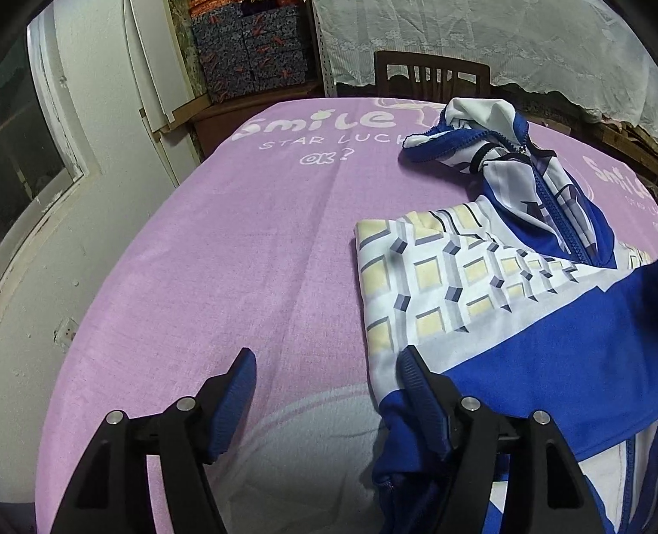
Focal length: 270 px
Q: In terms of depth, which comes first from the camera: the point at 147,169 or the chair at pixel 430,74? Answer in a sentence.
A: Depth-wise, of the point at 147,169 and the chair at pixel 430,74, the nearer is the chair at pixel 430,74.
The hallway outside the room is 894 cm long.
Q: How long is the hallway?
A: 894 cm
Q: Judging from the image, how far is the point at pixel 241,250 from the chair at pixel 430,74? Answer in a sentence.
A: The Euclidean distance from the point at pixel 241,250 to the chair at pixel 430,74 measures 76.6 cm.
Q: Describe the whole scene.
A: A blue and white garment with a geometric pattern is spread on a round, pinkish-purple covered surface with white printed lettering. Two black gripper parts reach in from the bottom edge. Behind are the top of a dark wooden chair and a pale draped cloth, with a white wall on the left.
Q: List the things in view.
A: A blue and white garment, a pinkish-purple cover, black gripper jaws, a dark wooden chair, a pale cloth and a white wall.
Q: From where this photo was taken, how far away is the jacket at pixel 491,301? Answer in a sentence.
A: Seen from the camera, the jacket at pixel 491,301 lies at a depth of 12.8 cm.
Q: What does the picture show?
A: A blue and white patterned garment lies on a round surface covered in pinkish-purple fabric, with two black gripper jaws in front of it.
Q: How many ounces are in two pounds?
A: There are 32 ounces in two pounds.
